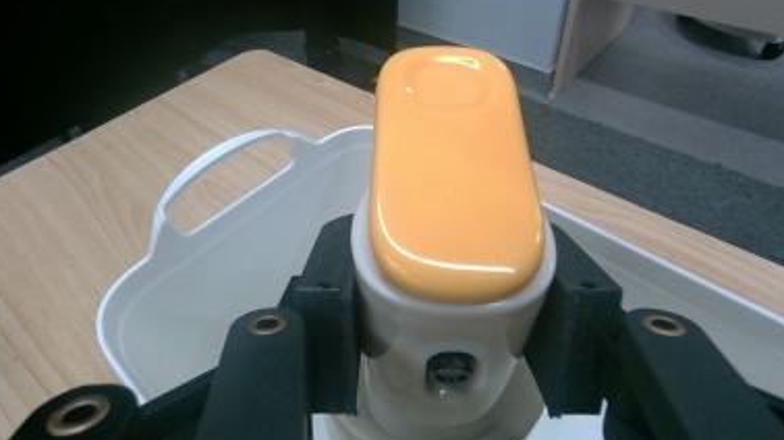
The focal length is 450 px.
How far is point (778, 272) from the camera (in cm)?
29.0
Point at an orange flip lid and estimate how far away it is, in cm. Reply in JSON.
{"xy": [457, 239], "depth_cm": 7.0}
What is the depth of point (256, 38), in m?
1.754
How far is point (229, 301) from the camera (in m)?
0.249
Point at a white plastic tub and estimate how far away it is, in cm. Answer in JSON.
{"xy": [212, 272], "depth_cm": 23.1}
